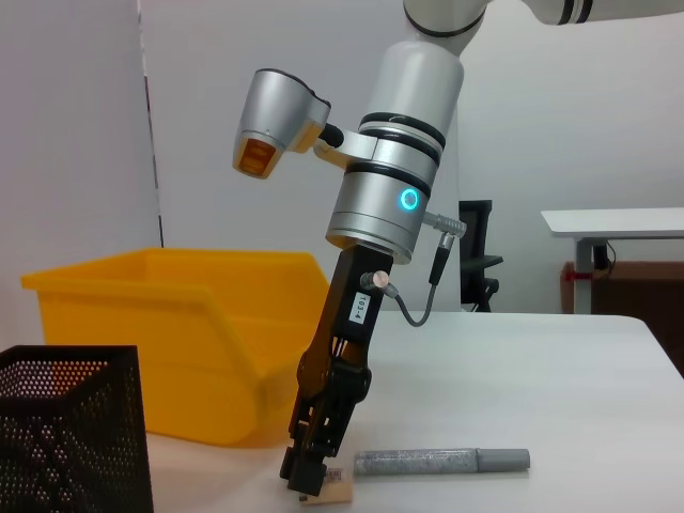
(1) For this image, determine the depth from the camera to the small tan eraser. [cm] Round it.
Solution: 39
